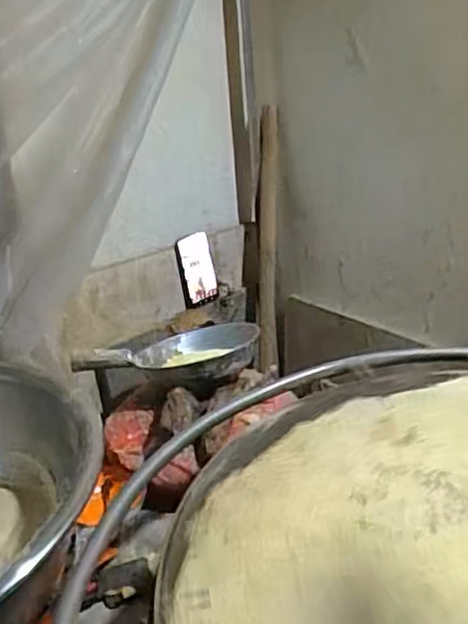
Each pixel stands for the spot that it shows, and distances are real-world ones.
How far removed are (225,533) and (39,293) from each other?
2.204ft

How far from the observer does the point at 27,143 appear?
106.8 cm

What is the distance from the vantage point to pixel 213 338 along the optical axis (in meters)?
1.200

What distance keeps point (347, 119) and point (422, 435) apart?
0.869m

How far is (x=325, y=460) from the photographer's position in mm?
677

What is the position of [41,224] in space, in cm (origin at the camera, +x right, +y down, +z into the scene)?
(-34.9, -16.0, 111.3)

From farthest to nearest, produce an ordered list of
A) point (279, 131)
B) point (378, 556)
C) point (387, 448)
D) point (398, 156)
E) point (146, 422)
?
point (279, 131), point (398, 156), point (146, 422), point (387, 448), point (378, 556)

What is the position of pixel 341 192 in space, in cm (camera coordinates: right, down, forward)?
(24.0, -27.1, 141.3)

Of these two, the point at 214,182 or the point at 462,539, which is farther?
the point at 214,182

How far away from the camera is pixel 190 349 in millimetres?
1192

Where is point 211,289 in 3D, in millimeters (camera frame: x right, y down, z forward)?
(-52, -52, 1406)

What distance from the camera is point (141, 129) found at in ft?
3.697

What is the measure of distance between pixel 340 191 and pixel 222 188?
272 millimetres

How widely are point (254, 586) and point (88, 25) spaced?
0.972 metres

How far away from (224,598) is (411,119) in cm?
103.0

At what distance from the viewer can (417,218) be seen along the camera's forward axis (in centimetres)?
126.6

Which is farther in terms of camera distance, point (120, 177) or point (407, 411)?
point (120, 177)

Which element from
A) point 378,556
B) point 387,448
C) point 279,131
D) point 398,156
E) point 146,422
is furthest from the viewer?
point 279,131

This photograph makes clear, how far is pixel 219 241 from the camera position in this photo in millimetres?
1436

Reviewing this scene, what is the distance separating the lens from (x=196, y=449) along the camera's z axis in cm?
97.3

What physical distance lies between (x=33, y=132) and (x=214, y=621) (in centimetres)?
86.9

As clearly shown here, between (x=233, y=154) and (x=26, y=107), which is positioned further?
(x=233, y=154)

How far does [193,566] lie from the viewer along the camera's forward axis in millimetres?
556
